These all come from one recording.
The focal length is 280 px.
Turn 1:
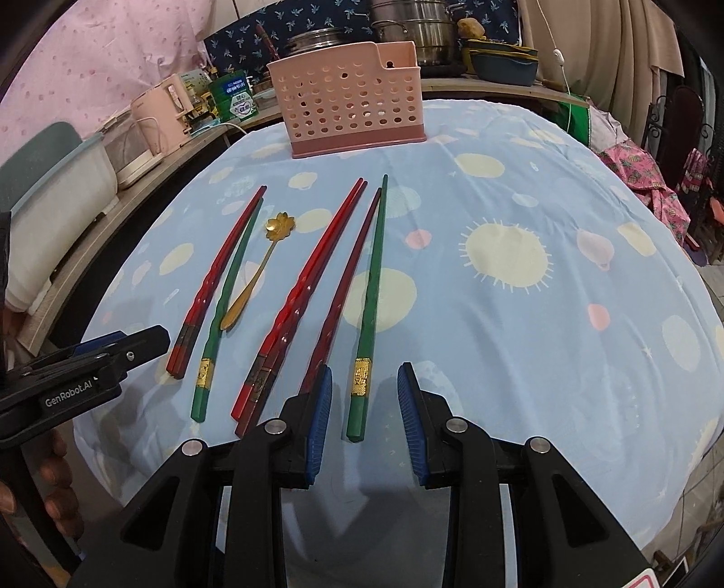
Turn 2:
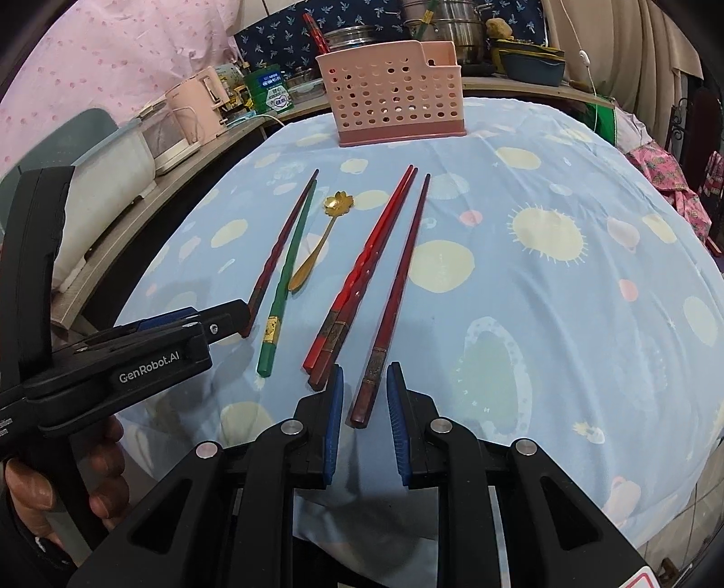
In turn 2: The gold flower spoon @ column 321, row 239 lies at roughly two hundred twenty-five millimetres from the camera.
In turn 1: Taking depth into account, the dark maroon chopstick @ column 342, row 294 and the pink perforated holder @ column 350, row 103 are two hundred sixty-seven millimetres apart.
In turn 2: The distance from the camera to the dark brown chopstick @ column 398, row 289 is one hundred sixty-eight millimetres.
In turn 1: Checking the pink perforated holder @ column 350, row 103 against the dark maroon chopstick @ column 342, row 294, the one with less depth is the dark maroon chopstick.
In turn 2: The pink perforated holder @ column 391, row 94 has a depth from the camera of two hundred ninety millimetres.
